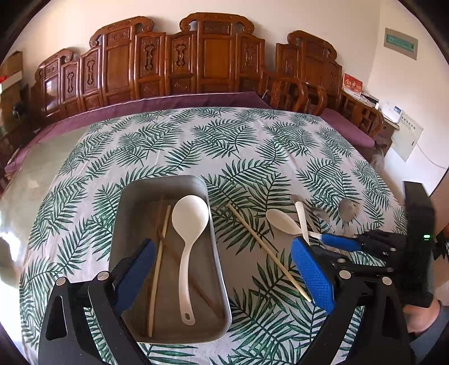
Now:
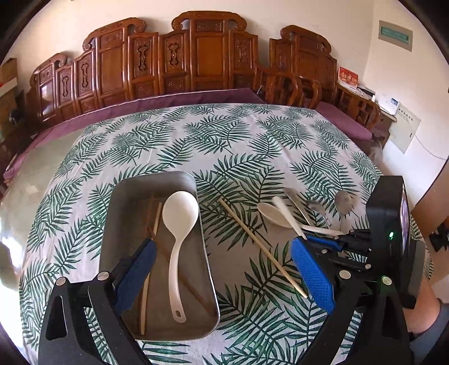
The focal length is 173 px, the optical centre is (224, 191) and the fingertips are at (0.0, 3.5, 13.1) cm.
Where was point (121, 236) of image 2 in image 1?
[130, 238]
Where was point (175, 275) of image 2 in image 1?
[185, 278]
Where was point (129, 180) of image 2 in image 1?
[138, 182]
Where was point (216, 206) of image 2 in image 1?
[225, 211]
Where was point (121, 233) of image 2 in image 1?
[130, 235]
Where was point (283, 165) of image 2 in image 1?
[289, 172]
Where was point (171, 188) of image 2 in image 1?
[180, 191]
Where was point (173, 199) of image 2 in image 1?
[183, 203]
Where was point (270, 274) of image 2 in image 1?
[277, 278]
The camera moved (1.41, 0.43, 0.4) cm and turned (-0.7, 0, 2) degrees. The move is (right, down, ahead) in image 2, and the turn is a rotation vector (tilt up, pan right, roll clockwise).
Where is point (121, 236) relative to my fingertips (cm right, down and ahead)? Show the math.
Match in image 1: (130, 238)
Lens distortion: too large to triangulate
Depth ≈ 20.6 cm
Right of the camera ≈ -14.4 cm
Down from the camera ≈ 6.4 cm
Offset = (right, down, depth) − fingertips = (-14.4, 6.4, 20.6) − (0.0, 3.5, 13.1) = (-14.4, 2.9, 7.5) cm
Between the fingers? no
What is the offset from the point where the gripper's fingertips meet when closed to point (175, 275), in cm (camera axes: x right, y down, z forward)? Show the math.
Match in image 1: (185, 278)
Lens distortion: too large to triangulate
Depth ≈ 16.8 cm
Right of the camera ≈ -5.4 cm
Down from the camera ≈ 9.2 cm
Offset = (right, down, depth) − fingertips = (-5.4, 9.2, 16.8) − (0.0, 3.5, 13.1) = (-5.4, 5.7, 3.7) cm
Between the fingers? no
